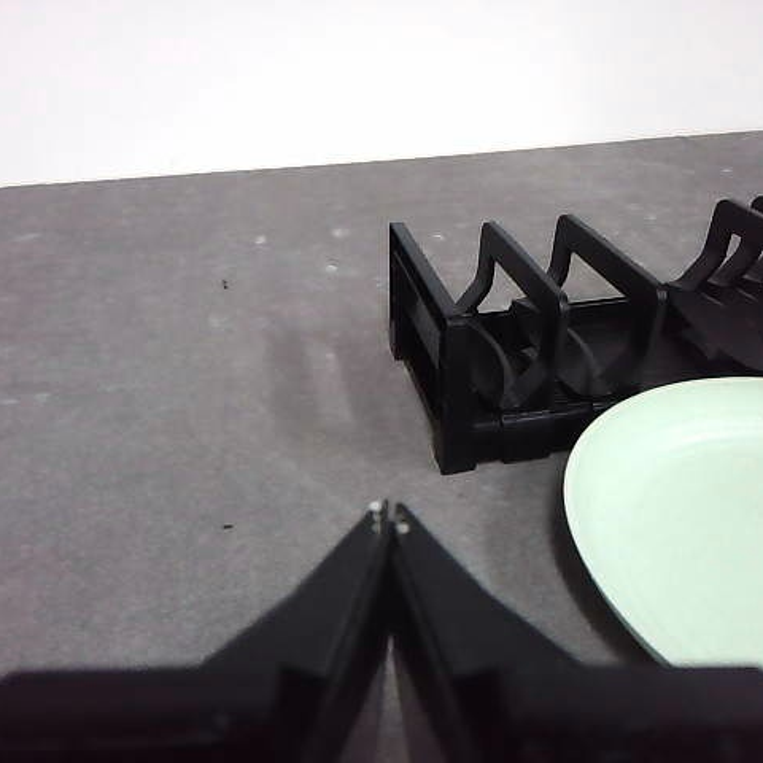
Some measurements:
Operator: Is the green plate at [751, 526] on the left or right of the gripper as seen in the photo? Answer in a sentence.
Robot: To grasp the green plate at [751, 526], the jaws have to slide right.
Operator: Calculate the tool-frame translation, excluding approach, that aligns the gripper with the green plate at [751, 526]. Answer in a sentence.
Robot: It's 14.9 centimetres to the right and 8.8 centimetres down in the gripper's frame.
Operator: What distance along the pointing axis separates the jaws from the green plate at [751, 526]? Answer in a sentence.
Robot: The approach-axis offset between the TCP and the green plate at [751, 526] is 14.4 centimetres.
